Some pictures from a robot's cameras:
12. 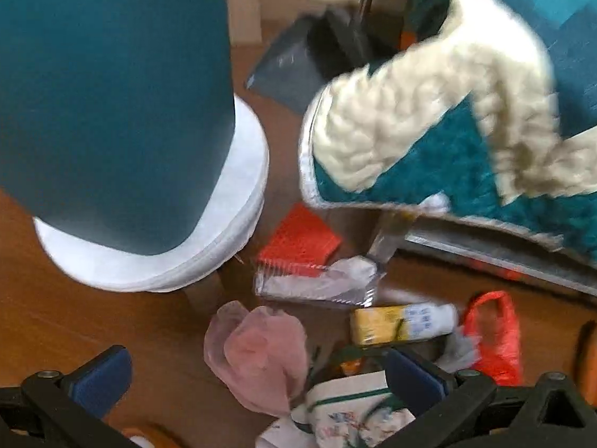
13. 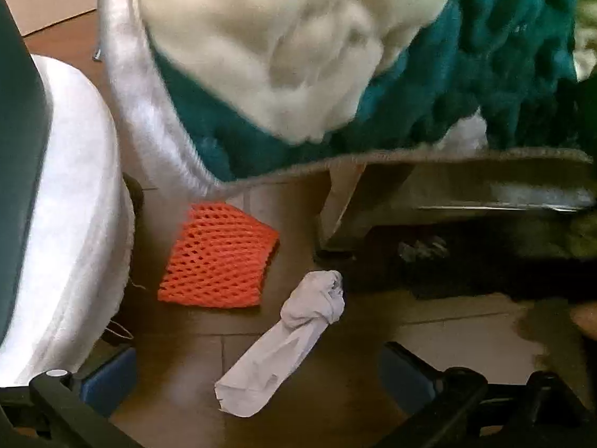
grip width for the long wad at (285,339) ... 0.038 m.
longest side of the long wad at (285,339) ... 0.150 m.
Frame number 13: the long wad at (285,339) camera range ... 0.328 m.
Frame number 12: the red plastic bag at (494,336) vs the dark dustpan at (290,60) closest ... The red plastic bag.
